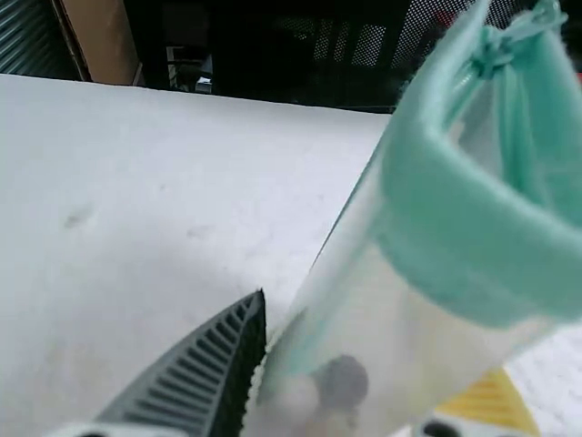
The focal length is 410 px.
In the real scene, the spot at x=29, y=360 and the spot at x=295, y=198 are separated by 22.3 cm, point to point.
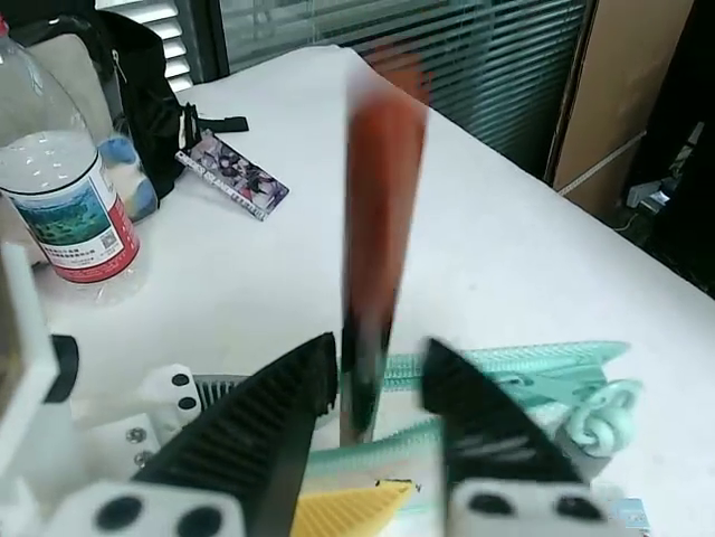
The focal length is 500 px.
In the real scene, the spot at x=364, y=346 and the spot at x=655, y=186 are separated by 156.8 cm, point to point.
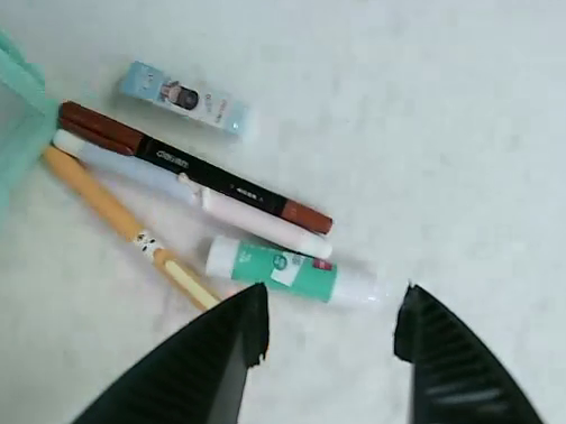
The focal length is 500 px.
In the real scene, the spot at x=279, y=154 and the spot at x=431, y=196 are separated by 8.2 cm, point to point.
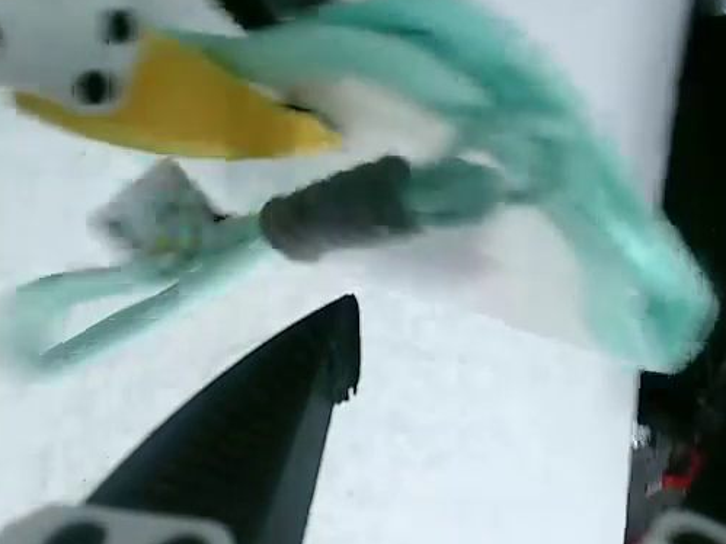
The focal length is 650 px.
In the real scene, the spot at x=50, y=421 and the spot at x=37, y=413 are separated by 0.6 cm, point to point.
